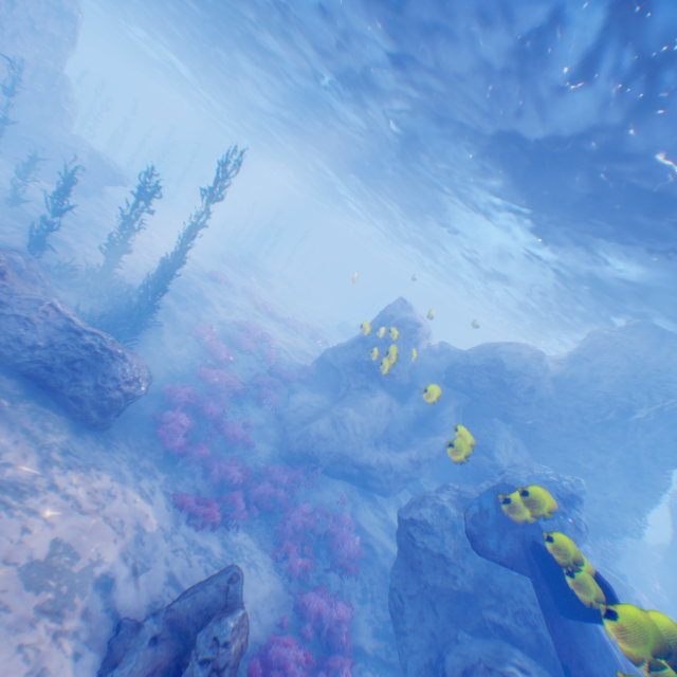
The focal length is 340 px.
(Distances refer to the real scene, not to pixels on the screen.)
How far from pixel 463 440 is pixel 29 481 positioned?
847cm

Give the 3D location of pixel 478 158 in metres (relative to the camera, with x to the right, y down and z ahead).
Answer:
(5.42, -6.98, 13.10)

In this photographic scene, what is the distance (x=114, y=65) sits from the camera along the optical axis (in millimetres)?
67000

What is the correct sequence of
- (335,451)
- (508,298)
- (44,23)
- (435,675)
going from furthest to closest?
(508,298)
(44,23)
(335,451)
(435,675)

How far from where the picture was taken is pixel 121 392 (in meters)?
9.42

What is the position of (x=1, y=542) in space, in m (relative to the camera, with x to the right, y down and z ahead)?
(-5.16, 3.12, 5.19)

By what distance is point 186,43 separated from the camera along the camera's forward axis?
24188 mm

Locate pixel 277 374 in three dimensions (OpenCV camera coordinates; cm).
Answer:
(-329, 198, 1833)

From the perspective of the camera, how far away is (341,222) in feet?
192

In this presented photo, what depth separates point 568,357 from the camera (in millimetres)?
16828

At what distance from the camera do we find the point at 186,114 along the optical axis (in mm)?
63500

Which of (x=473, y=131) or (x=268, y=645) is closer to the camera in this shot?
(x=268, y=645)

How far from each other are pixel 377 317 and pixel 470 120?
9506 mm

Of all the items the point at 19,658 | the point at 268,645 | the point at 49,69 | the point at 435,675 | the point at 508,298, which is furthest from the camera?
the point at 508,298

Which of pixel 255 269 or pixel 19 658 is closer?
pixel 19 658

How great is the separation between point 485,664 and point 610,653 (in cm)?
279

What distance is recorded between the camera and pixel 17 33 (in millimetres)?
17484

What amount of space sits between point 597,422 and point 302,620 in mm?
15590

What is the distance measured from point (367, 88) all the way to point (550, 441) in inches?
707

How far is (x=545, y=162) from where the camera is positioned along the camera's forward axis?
10.8 m

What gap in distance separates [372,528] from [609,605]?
10094 millimetres

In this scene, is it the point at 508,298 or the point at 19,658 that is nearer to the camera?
the point at 19,658

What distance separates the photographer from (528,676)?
7.38 metres
